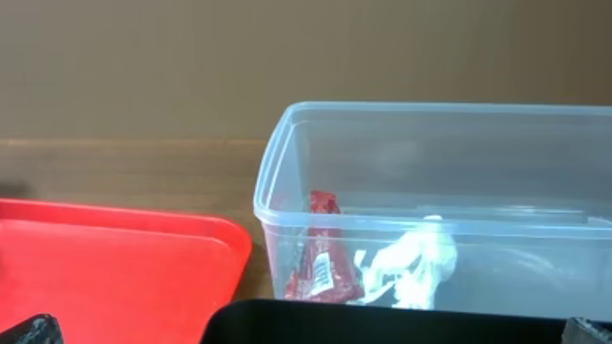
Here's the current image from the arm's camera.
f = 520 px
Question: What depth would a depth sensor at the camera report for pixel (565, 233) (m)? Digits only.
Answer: 0.270

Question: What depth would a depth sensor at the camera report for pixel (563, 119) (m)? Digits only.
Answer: 0.418

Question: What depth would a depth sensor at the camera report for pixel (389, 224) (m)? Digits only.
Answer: 0.281

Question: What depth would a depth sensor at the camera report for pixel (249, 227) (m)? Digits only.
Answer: 0.464

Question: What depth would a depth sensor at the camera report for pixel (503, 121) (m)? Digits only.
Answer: 0.424

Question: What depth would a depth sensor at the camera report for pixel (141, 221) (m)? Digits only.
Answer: 0.457

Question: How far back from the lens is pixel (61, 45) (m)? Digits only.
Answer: 0.603

